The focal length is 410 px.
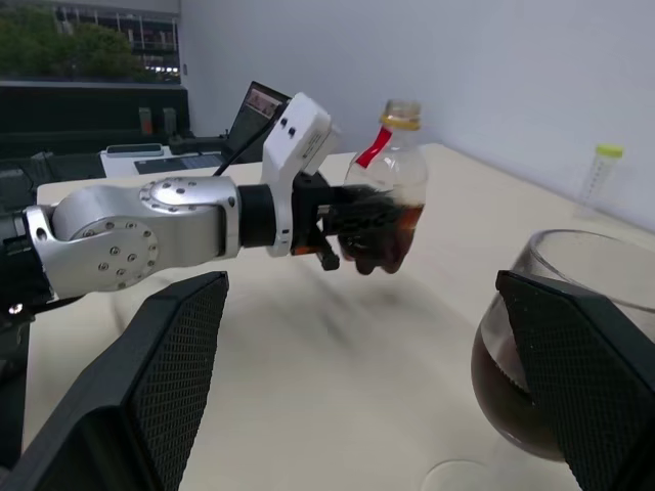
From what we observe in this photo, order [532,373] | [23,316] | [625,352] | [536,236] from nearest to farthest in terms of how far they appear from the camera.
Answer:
[625,352]
[532,373]
[536,236]
[23,316]

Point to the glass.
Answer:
(495, 384)

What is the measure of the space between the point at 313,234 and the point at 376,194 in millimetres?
59

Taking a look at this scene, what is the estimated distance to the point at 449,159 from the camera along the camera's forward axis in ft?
2.743

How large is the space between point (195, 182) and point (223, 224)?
34 millimetres

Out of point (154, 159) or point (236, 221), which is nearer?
point (236, 221)

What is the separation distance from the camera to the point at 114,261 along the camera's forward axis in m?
0.245

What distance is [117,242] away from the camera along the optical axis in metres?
0.241

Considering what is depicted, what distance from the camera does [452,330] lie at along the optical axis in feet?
1.224

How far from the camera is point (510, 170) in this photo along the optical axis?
0.801 m

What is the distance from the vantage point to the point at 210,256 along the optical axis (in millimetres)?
290

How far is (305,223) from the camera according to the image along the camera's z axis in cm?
31.2

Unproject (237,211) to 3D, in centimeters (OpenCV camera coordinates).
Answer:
(-5.9, -2.3, 28.2)

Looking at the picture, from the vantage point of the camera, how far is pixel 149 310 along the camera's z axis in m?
0.074

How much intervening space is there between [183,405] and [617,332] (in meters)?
0.077

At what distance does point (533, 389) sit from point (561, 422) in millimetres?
11

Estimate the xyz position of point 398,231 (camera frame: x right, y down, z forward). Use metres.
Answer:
(0.066, -0.010, 0.352)

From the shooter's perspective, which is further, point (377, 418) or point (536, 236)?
point (377, 418)
